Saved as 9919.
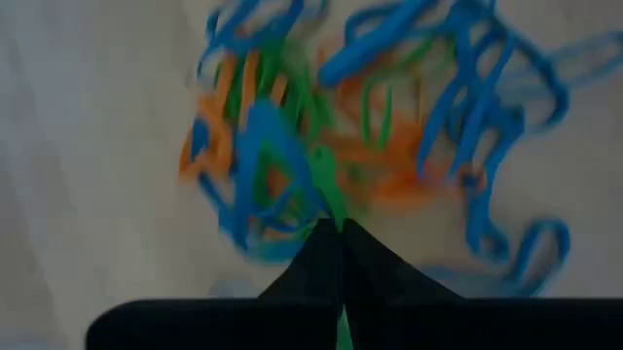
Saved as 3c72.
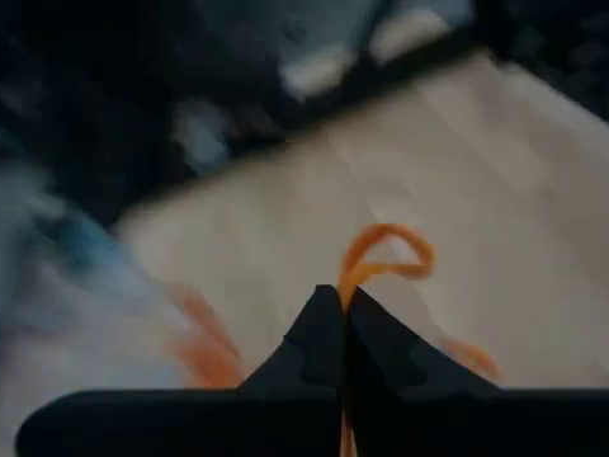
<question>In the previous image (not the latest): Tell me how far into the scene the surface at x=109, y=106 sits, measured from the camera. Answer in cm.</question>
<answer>21 cm</answer>
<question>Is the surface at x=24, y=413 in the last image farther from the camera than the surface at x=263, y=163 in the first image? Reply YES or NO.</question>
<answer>YES</answer>
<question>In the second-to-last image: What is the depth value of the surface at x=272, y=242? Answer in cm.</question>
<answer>17 cm</answer>
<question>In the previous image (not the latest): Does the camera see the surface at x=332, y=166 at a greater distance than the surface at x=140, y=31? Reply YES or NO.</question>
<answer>NO</answer>
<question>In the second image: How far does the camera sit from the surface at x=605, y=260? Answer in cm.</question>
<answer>32 cm</answer>
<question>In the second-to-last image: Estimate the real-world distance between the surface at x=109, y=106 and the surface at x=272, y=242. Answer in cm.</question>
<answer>14 cm</answer>
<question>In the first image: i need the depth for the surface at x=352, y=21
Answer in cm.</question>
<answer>17 cm</answer>
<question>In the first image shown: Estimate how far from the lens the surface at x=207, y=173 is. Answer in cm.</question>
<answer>19 cm</answer>
